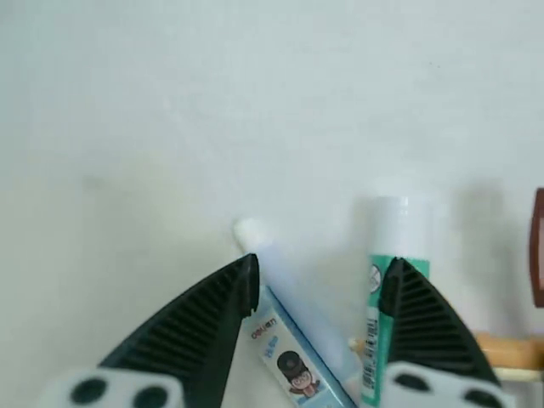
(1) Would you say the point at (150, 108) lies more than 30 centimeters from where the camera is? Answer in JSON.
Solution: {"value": false}
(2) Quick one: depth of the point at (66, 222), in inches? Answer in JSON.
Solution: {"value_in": 7}
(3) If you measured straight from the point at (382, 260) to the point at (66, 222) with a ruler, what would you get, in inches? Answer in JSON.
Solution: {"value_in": 6}
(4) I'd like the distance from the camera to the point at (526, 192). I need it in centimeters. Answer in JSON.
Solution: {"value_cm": 14}
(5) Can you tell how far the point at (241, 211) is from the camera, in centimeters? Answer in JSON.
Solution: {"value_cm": 17}
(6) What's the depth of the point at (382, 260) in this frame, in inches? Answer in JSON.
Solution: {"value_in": 6}
